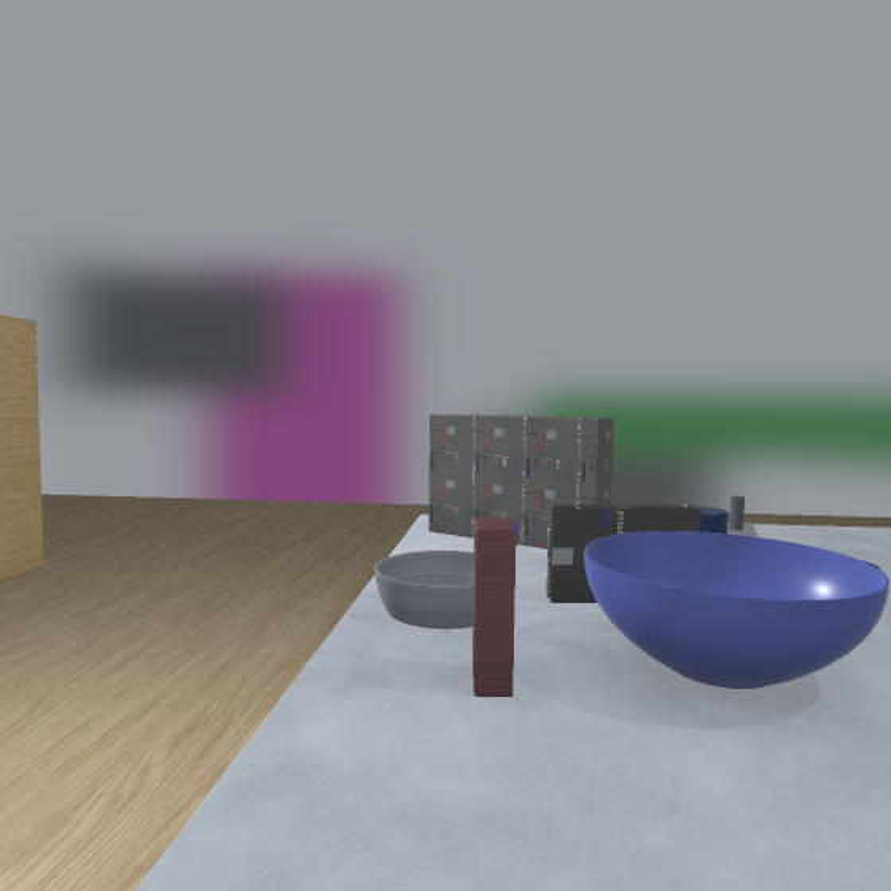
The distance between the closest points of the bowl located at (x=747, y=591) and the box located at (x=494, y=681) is 1.6 inches.
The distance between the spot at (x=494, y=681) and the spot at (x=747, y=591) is 7.0 inches.
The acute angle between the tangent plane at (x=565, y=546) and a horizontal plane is 90°.
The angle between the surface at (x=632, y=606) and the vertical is 17°.
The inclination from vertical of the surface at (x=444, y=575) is 20°.
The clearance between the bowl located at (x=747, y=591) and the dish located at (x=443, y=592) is 2.2 inches.
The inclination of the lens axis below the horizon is 4°.
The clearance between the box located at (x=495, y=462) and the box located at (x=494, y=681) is 10.5 inches.
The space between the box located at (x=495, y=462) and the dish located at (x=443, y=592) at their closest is 6.0 inches.
